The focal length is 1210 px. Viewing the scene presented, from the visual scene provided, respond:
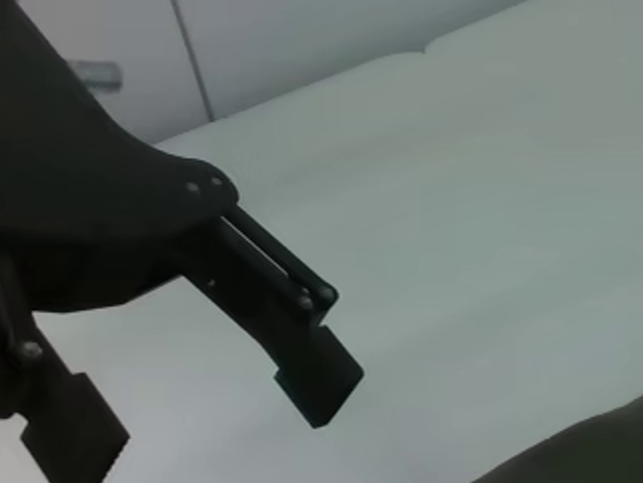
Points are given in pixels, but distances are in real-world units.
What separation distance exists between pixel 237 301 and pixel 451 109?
1.470 feet

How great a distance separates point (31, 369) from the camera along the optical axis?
0.295m

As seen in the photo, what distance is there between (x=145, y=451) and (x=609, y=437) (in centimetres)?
19.7

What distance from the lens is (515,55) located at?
83.6 cm

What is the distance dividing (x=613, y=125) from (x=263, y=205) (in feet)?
0.690

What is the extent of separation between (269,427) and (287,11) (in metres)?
0.446

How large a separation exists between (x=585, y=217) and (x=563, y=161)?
0.075 meters

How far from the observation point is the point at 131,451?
528 mm

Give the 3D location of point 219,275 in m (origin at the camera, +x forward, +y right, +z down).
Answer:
(0.351, -0.029, 0.010)

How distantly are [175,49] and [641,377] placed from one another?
1.606 feet

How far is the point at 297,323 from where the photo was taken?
35.0 centimetres

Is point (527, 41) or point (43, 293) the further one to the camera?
point (527, 41)

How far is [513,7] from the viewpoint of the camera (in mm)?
926

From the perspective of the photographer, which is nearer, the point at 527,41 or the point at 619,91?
the point at 619,91

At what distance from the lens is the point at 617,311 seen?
0.519 m

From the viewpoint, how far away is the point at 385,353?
540 millimetres

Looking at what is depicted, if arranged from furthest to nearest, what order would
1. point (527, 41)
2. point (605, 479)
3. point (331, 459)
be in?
point (527, 41)
point (331, 459)
point (605, 479)

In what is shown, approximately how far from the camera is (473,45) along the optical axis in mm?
874

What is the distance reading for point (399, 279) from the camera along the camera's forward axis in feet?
1.957

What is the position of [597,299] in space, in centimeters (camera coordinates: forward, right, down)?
(53.3, 12.3, 2.6)

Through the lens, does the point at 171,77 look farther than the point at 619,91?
Yes

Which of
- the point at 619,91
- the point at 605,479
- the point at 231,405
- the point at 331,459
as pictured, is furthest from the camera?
the point at 619,91

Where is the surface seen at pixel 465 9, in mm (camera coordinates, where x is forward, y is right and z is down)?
(942, 113, -182)
